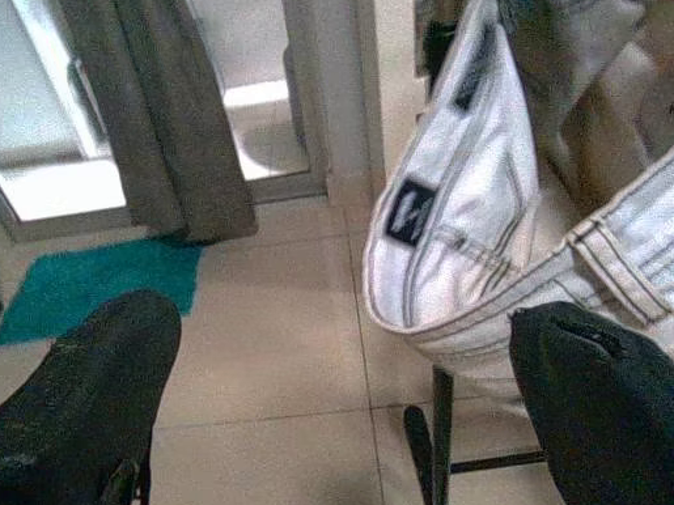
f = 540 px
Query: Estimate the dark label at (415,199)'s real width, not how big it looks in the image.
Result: 2.1 centimetres
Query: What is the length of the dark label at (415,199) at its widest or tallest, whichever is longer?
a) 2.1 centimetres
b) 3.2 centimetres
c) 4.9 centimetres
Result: b
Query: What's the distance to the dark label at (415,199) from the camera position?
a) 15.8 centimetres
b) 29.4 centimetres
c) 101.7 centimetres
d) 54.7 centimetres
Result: b
